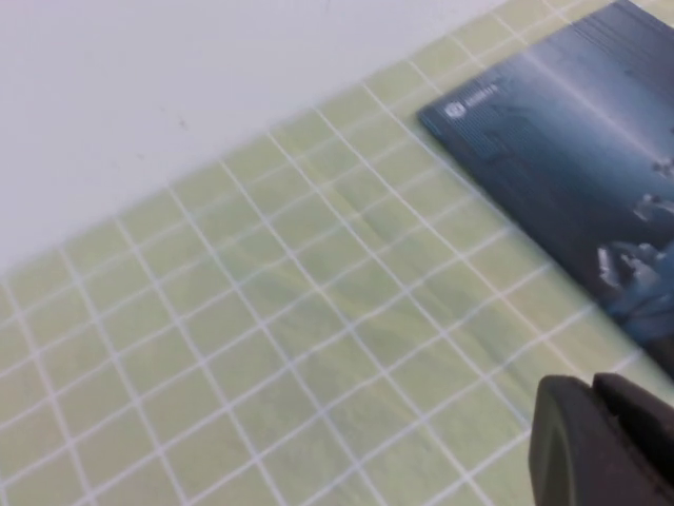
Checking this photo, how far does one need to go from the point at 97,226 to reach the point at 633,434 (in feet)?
1.616

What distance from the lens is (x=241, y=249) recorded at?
0.491 m

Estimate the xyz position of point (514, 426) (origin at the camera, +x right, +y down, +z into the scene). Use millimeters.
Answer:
(109, 99, 384)

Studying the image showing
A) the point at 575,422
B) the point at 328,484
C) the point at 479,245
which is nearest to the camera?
the point at 575,422

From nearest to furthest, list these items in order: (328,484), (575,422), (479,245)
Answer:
(575,422), (328,484), (479,245)

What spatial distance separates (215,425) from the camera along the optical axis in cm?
41.0

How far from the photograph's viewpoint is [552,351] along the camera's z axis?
1.351 ft

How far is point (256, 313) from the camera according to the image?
17.92 inches

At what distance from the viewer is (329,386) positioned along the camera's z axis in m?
0.414

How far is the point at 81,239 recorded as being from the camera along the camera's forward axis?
51.5 centimetres

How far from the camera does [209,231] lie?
506mm

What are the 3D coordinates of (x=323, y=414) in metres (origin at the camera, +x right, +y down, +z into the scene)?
(-0.006, 0.097, 0.403)

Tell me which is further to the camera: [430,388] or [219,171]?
[219,171]

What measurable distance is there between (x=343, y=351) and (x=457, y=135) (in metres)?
0.216

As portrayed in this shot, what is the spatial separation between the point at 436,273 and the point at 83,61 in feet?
0.913

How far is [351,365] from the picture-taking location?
16.57 inches

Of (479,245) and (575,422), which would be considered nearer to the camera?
(575,422)

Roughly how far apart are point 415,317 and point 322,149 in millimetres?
184

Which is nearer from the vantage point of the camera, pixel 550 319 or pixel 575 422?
pixel 575 422

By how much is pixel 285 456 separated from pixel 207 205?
0.733 feet

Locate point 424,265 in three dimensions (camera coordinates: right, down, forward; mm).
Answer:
(67, 3, 462)

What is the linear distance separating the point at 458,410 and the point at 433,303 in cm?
8.0

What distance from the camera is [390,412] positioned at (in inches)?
15.67
